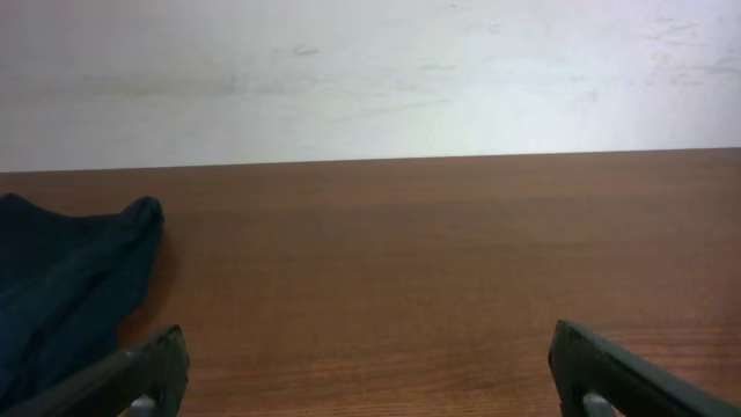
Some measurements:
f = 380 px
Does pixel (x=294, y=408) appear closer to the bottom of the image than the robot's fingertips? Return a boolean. True.
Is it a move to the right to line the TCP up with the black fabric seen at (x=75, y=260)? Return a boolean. False
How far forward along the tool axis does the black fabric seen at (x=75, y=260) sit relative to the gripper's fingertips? Around 20.2 cm forward.
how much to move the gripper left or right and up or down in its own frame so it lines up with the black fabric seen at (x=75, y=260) Shift 26.0 cm left and 11.1 cm down.
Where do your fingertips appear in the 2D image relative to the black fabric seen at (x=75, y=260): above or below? The fingertips appear below the black fabric seen at (x=75, y=260) in the 2D image.
